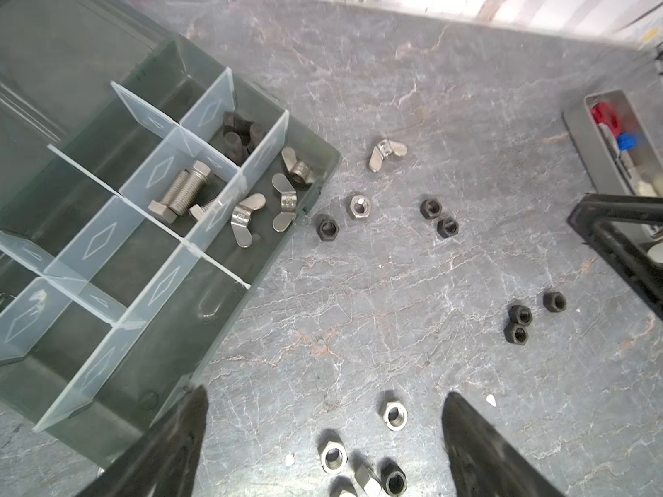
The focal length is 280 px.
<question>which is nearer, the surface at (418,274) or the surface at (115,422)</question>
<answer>the surface at (115,422)</answer>
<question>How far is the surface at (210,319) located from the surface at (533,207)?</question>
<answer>0.410 m</answer>
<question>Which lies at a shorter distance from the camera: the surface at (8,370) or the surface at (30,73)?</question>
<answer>the surface at (8,370)</answer>
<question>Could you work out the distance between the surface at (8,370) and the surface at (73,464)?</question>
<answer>0.087 m</answer>
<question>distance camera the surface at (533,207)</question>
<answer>0.370 m</answer>
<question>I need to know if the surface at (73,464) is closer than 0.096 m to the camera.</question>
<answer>nope</answer>
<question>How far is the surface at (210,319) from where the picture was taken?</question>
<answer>0.262 m</answer>
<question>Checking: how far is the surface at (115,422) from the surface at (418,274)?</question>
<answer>0.312 m</answer>
